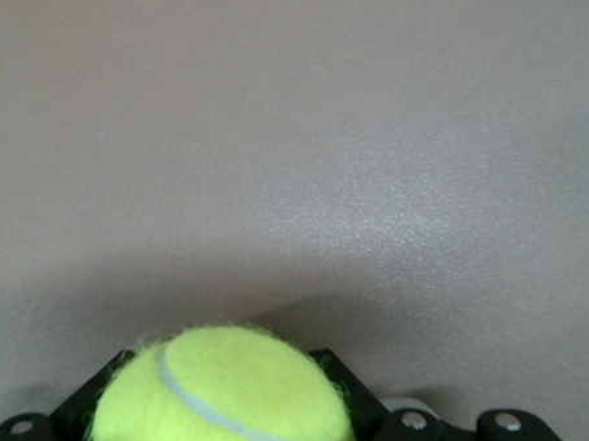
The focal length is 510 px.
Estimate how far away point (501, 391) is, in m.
0.147
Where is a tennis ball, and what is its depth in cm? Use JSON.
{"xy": [220, 412], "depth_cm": 10.2}
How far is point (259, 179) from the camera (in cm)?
16.6
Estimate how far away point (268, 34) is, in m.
0.175
